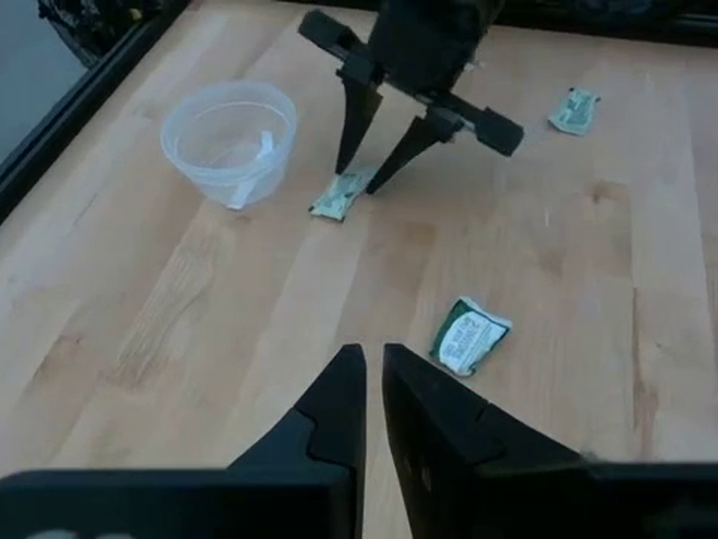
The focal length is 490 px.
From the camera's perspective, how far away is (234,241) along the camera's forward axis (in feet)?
1.221

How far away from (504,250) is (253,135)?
0.230 metres

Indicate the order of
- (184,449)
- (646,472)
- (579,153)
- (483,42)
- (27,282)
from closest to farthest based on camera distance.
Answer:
(646,472), (184,449), (27,282), (579,153), (483,42)

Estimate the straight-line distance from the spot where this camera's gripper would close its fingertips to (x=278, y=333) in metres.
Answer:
0.228

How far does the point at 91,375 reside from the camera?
12.31 inches

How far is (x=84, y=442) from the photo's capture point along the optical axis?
288 mm

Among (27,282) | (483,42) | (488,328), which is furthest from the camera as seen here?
(483,42)

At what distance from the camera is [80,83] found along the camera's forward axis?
46.4 centimetres

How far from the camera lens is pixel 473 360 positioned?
1.025 feet

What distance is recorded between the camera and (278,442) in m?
0.063

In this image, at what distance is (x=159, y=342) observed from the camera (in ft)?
1.069

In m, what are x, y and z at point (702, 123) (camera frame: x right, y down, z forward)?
(0.295, -0.125, 0.437)

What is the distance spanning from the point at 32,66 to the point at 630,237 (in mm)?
2350

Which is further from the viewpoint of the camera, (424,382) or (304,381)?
(304,381)

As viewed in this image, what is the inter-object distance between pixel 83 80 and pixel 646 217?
522 millimetres

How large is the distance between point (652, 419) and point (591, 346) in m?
0.053

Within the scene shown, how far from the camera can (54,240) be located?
374 millimetres

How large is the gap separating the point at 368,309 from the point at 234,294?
0.321 ft

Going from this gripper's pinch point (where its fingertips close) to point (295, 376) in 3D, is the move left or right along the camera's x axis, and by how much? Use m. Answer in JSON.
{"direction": "left", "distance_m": 0.044}

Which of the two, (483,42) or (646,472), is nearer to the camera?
(646,472)

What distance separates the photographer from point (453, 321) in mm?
328

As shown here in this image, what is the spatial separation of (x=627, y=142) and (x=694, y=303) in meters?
0.155

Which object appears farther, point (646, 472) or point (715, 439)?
point (715, 439)

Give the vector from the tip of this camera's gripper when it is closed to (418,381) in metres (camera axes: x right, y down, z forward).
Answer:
(0.008, -0.001, -0.025)

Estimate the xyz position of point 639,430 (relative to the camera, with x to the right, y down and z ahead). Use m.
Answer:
(0.164, 0.095, 0.294)

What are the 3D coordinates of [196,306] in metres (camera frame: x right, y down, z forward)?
(-0.117, 0.026, 0.341)

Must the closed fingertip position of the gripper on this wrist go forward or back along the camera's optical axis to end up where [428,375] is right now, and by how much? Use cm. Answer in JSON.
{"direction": "back", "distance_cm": 2.1}
